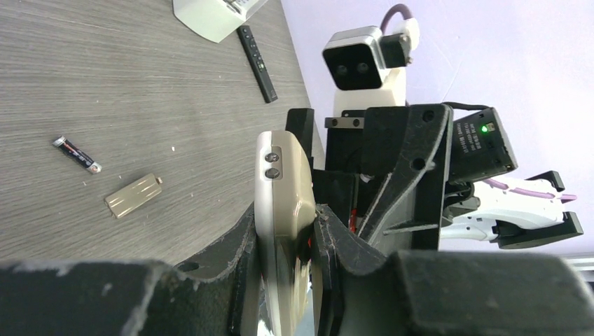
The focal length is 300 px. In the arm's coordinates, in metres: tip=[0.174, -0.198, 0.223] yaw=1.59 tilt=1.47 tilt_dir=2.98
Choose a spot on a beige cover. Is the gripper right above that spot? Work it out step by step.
Beige cover: pixel (133, 196)
Going straight down, the gripper lands at: (60, 253)
Offset right in the picture ≈ 0.045 m
Offset up in the picture ≈ 0.066 m
Picture right, in the arm's axes = (cos(yaw), sin(yaw)) = (cos(1.59), sin(1.59)) = (-0.019, 1.000)
Picture up, in the arm's axes = (-sin(yaw), cos(yaw)) = (-1.000, -0.019)
Move = offset right × picture right + offset up × picture up = 0.045 × (-0.019, 1.000) + 0.066 × (-1.000, -0.019) = (-0.067, 0.044) m
Goal = tip + move = (0.174, -0.198) + (-0.067, 0.044) = (0.107, -0.154) m
Distance to move = √((-0.067)² + 0.044²) = 0.080 m
Lined up (within 0.02 m)? 0.080 ≥ 0.02, so no
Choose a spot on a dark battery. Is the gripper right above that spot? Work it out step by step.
Dark battery: pixel (77, 154)
Going straight down, the gripper lands at: (60, 253)
Offset right in the picture ≈ -0.018 m (measured in the arm's xy plane; from this camera angle, the point appears right of the landing spot)
Offset up in the picture ≈ 0.081 m
Picture right, in the arm's axes = (cos(yaw), sin(yaw)) = (cos(1.59), sin(1.59)) = (-0.019, 1.000)
Picture up, in the arm's axes = (-sin(yaw), cos(yaw)) = (-1.000, -0.019)
Move = offset right × picture right + offset up × picture up = -0.018 × (-0.019, 1.000) + 0.081 × (-1.000, -0.019) = (-0.081, -0.020) m
Goal = tip + move = (0.174, -0.198) + (-0.081, -0.020) = (0.093, -0.218) m
Distance to move = √((-0.081)² + (-0.020)²) = 0.083 m
Lined up (within 0.02 m)? 0.083 ≥ 0.02, so no
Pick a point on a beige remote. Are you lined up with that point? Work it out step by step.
Beige remote: pixel (283, 203)
Going straight down, the gripper lands at: (60, 253)
Offset right in the picture ≈ -0.041 m (measured in the arm's xy plane; from this camera angle, the point appears right of the landing spot)
Offset up in the picture ≈ -0.017 m (measured in the arm's xy plane; from this camera angle, the point appears above the landing spot)
Picture right, in the arm's axes = (cos(yaw), sin(yaw)) = (cos(1.59), sin(1.59)) = (-0.019, 1.000)
Picture up, in the arm's axes = (-sin(yaw), cos(yaw)) = (-1.000, -0.019)
Move = offset right × picture right + offset up × picture up = -0.041 × (-0.019, 1.000) + (-0.017) × (-1.000, -0.019) = (0.018, -0.041) m
Goal = tip + move = (0.174, -0.198) + (0.018, -0.041) = (0.192, -0.239) m
Distance to move = √(0.018² + (-0.041)²) = 0.045 m
Lined up (within 0.02 m)? 0.045 ≥ 0.02, so no
